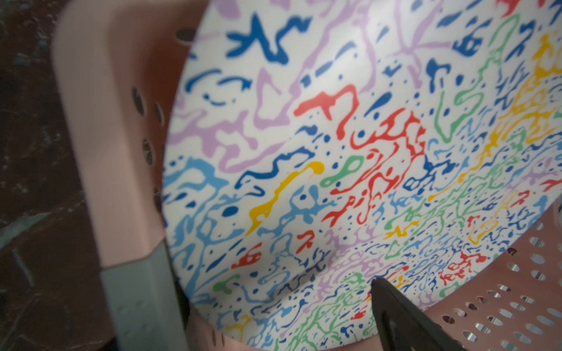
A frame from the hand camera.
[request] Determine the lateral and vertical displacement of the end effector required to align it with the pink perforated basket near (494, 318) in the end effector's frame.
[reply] right: 174 mm, down: 82 mm
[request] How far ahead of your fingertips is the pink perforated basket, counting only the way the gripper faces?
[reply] about 30 mm
